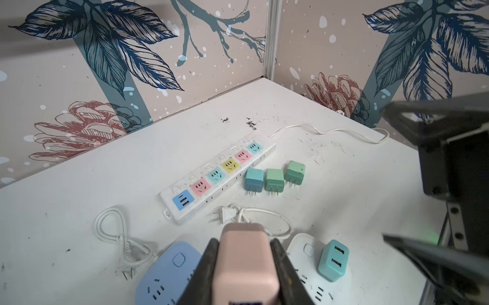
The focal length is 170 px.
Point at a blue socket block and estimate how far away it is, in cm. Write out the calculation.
Pixel: (253, 181)
Opposite edges: (252, 191), (256, 169)
Span in pixels = sqrt((256 - 252)^2 + (191 - 169)^2) = 22 px
Actual span: about 4.9 cm
Depth = focal length * actual span / span in pixels = 170 * 4.9 / 22 = 37.9 cm
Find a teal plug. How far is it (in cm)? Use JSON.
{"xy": [331, 267], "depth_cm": 23.4}
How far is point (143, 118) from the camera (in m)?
0.59
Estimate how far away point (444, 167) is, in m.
0.16
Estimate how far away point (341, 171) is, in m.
0.44
